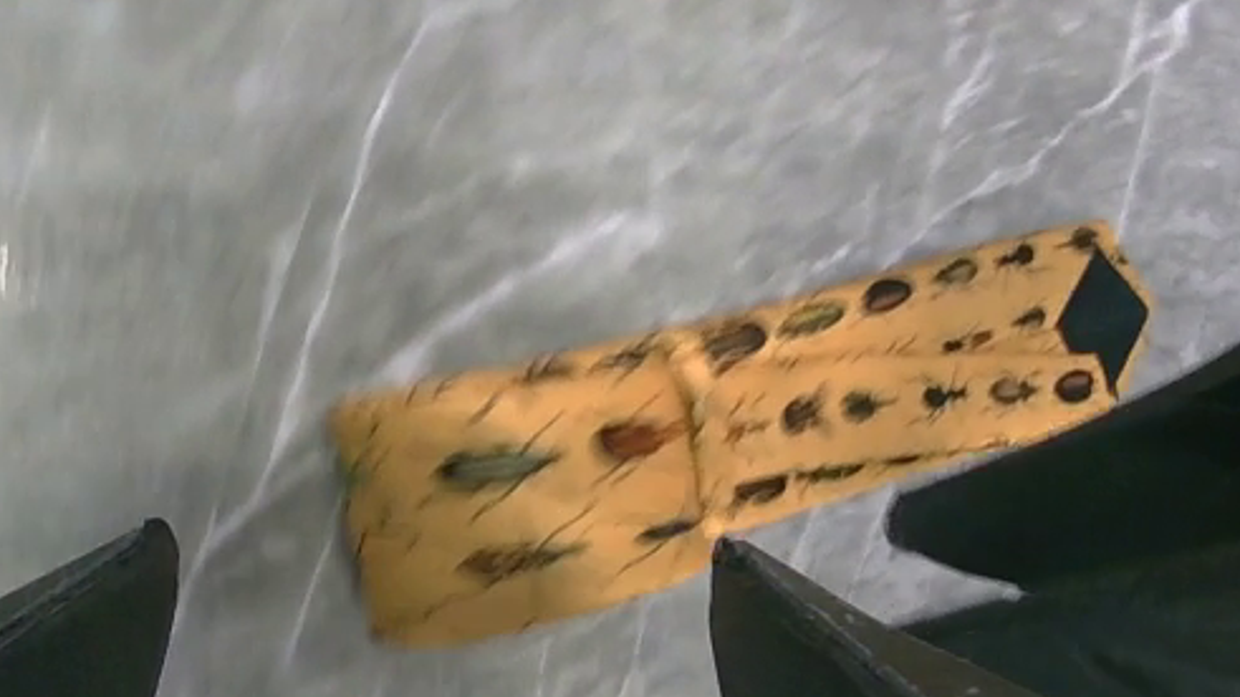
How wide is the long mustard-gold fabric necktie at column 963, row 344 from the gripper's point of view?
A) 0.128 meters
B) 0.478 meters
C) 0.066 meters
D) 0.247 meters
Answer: C
